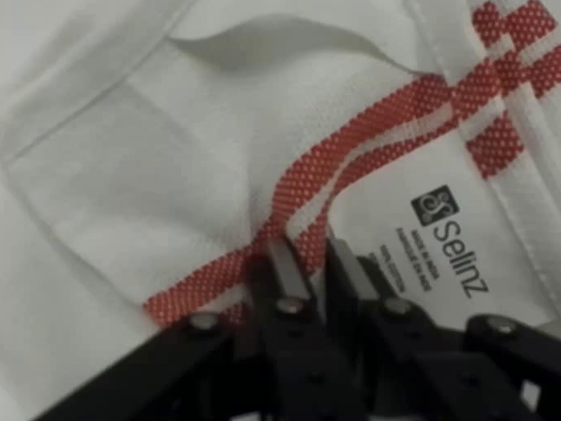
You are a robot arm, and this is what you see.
[request] The spot at 470,51 is how far from the camera? Tell me briefly.
[reply] The spot at 470,51 appears at a camera distance of 0.175m.
[request] distance from camera to the spot at 400,120? Use a full sentence.
[reply] As far as I can tell, the spot at 400,120 is 0.176m from the camera.
[request] How far back from the lens is the printed Selinz label at 441,246? Use a full sentence.
[reply] The printed Selinz label at 441,246 appears at a camera distance of 0.177m.
[request] Where along the depth axis is the spot at 544,231, counting from the camera? Tell me briefly.
[reply] The camera is separated from the spot at 544,231 by 0.177m.
[request] I'd like the distance from the camera to the spot at 26,30. Use a full sentence.
[reply] The spot at 26,30 has a depth from the camera of 0.179m.
[request] Let me know the depth of the spot at 541,188. Tell me briefly.
[reply] From the lens, the spot at 541,188 is about 0.177m away.
[request] What's the z-distance of the spot at 123,20 from the camera? Use a full sentence.
[reply] The spot at 123,20 has a depth from the camera of 0.168m.
[request] How much distance lies between the spot at 541,188 and the printed Selinz label at 441,246, point to point? Use a full sentence.
[reply] The distance separating the spot at 541,188 and the printed Selinz label at 441,246 is roughly 0.031m.
